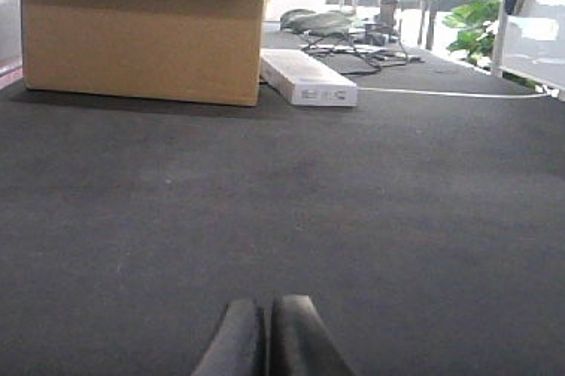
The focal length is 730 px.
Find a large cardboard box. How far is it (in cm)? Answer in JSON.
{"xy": [108, 29], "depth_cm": 137.6}
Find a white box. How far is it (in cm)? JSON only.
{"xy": [303, 78], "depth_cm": 154.4}
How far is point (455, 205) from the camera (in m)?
0.90
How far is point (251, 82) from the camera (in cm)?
140.9
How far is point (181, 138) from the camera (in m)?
1.15
